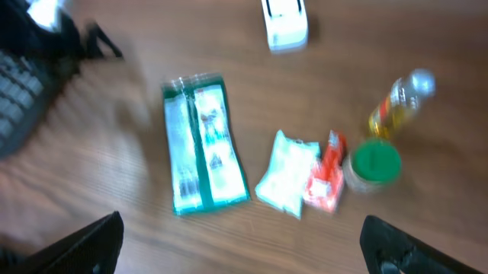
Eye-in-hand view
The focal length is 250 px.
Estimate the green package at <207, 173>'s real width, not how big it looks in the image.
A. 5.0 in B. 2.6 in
A.

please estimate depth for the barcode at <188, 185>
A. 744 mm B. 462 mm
B.

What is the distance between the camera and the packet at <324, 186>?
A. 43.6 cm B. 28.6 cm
A.

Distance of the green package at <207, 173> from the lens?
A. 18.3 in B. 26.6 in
A.

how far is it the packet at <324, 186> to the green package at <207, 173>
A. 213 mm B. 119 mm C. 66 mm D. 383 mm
A.

